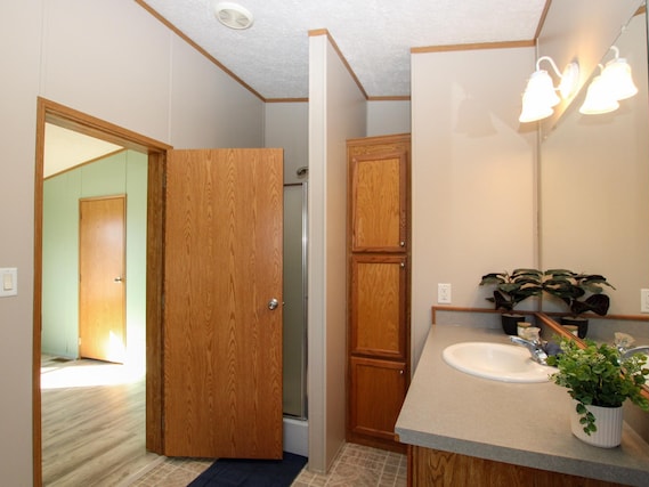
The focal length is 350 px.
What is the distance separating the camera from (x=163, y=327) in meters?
2.13

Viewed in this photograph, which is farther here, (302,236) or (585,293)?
(302,236)

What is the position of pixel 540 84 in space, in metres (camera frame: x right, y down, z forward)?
(0.97, -0.72, 1.65)

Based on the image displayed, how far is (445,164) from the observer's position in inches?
84.7

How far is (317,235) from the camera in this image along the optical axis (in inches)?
81.4

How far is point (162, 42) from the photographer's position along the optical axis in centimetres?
198

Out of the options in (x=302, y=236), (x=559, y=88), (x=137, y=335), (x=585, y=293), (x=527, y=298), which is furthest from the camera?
(x=137, y=335)

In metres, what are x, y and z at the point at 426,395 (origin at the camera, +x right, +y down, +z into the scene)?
(0.30, 0.46, 1.08)

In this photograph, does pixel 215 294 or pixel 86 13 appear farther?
pixel 215 294

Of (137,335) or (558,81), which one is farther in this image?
(137,335)

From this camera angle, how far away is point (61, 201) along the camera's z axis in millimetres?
4304

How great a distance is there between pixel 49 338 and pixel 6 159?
3.95 meters

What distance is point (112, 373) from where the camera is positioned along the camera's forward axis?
141 inches

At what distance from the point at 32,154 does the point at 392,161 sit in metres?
1.90

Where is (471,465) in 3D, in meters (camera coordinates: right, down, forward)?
(0.37, 0.56, 0.91)

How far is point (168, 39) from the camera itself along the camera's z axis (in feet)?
6.64

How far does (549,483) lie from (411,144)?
1.87 meters

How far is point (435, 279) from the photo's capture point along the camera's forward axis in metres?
2.16

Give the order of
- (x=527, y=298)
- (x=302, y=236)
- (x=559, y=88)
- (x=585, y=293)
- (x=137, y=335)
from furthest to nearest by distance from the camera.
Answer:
(x=137, y=335), (x=302, y=236), (x=527, y=298), (x=559, y=88), (x=585, y=293)

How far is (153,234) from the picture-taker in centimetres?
216

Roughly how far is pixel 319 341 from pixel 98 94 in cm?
170

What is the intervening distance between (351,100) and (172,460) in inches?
104

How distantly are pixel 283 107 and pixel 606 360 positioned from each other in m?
2.94
